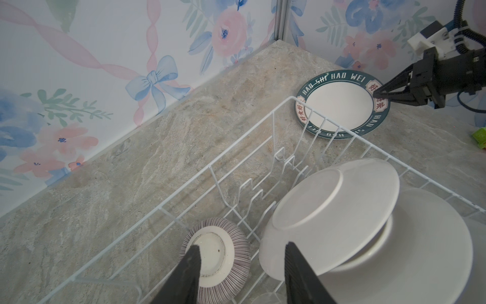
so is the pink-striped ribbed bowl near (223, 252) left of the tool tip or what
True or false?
true

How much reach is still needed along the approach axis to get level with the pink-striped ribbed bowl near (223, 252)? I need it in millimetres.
92

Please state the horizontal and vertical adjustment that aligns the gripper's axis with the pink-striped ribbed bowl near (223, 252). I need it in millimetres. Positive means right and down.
(-19, 128)

